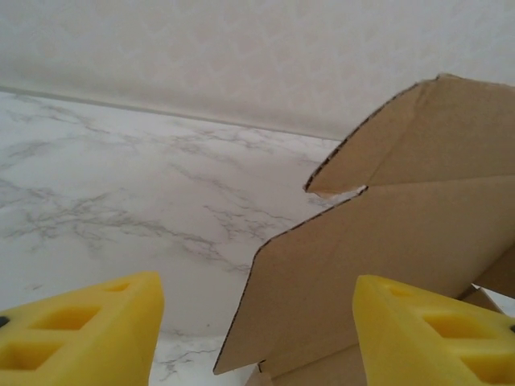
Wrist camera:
Please say if the brown cardboard paper box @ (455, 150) is on the left or right of the tool.
A) right
B) left
=> A
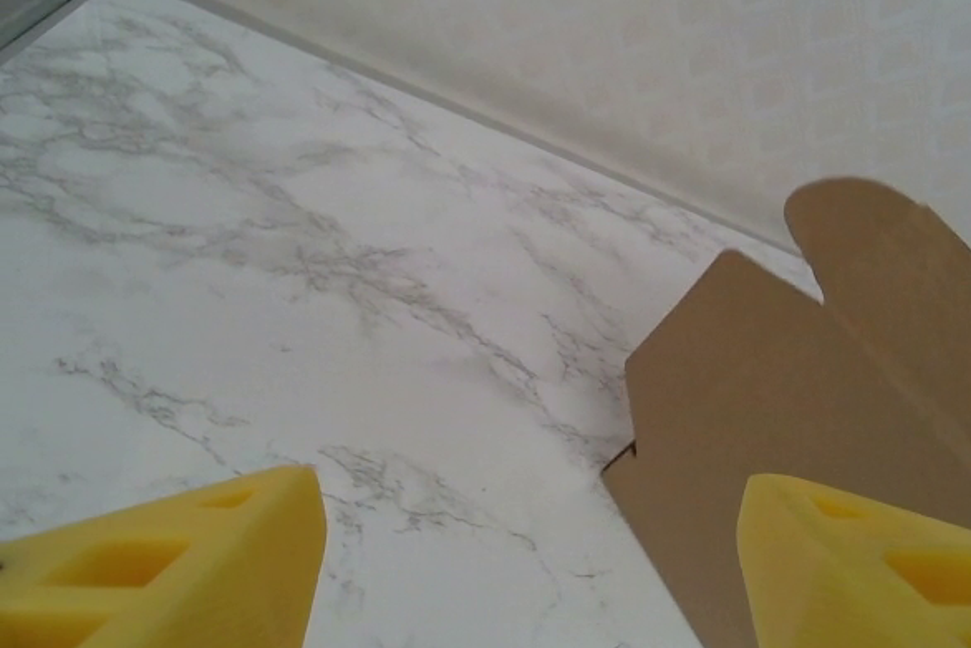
Please say if the brown cardboard paper box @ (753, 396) is on the left or right of the tool.
A) left
B) right
=> B
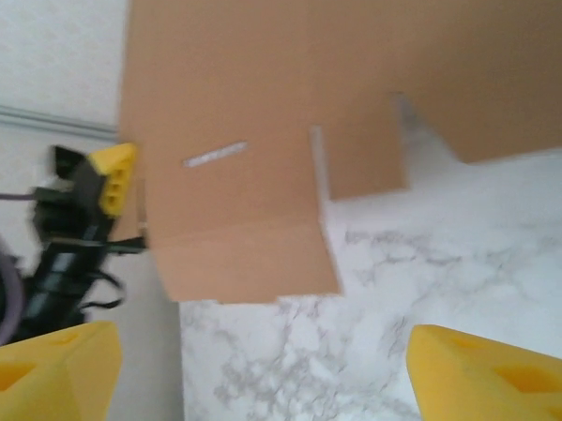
Please say if the brown cardboard paper box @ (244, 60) is on the left or right of the tool.
A) left
B) right
=> A
